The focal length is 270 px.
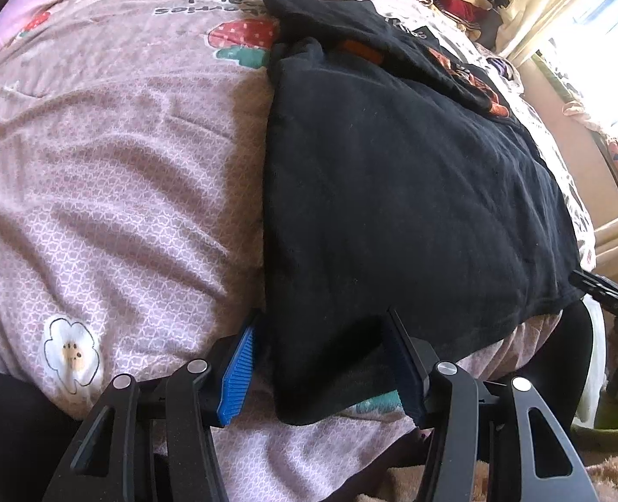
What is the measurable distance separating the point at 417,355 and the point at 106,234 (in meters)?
0.121

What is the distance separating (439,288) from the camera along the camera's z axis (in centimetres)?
12.4

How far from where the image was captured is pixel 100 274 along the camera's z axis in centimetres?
7.8

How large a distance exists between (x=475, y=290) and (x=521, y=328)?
0.301 ft

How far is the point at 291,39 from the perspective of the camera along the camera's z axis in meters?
0.166

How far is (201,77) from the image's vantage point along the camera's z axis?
0.123m

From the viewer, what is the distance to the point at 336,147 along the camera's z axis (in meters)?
0.124

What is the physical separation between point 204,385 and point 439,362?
0.072 metres

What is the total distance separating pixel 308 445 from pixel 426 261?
0.103 m

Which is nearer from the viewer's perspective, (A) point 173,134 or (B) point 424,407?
(B) point 424,407

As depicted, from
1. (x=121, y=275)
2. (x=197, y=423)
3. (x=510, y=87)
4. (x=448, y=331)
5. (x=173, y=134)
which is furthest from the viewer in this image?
(x=510, y=87)

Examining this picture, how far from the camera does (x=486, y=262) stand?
0.146 metres

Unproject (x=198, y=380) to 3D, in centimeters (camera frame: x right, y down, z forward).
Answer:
(-3.3, 3.7, 6.7)

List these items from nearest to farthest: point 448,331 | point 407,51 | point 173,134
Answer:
point 173,134, point 448,331, point 407,51

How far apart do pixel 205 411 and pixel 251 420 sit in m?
0.037

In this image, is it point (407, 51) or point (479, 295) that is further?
point (407, 51)

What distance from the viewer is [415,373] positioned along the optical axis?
0.071m

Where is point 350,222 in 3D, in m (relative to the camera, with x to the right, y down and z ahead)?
(0.018, -0.012, 0.115)

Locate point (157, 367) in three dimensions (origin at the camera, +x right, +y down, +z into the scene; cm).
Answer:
(-5.6, 4.2, 7.9)

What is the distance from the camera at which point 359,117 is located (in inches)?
5.43

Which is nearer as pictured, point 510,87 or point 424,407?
point 424,407

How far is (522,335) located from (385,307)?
16.1cm

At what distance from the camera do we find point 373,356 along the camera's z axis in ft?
0.350
